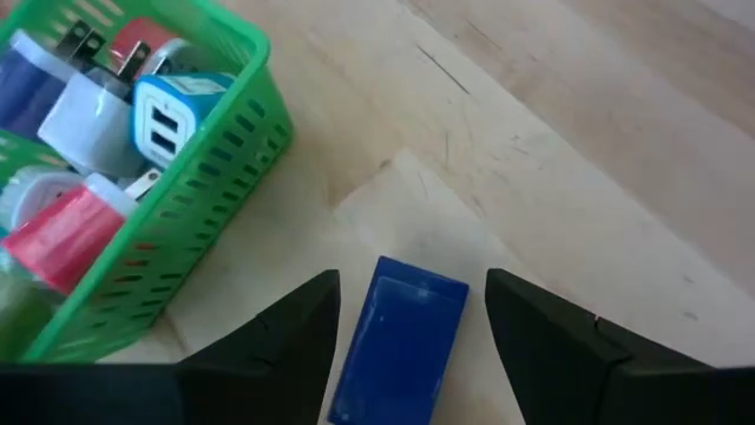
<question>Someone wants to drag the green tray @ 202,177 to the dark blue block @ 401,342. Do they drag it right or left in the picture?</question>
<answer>right</answer>
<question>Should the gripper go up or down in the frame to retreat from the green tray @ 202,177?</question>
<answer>down</answer>
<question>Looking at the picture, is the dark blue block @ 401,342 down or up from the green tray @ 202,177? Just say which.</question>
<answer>down</answer>
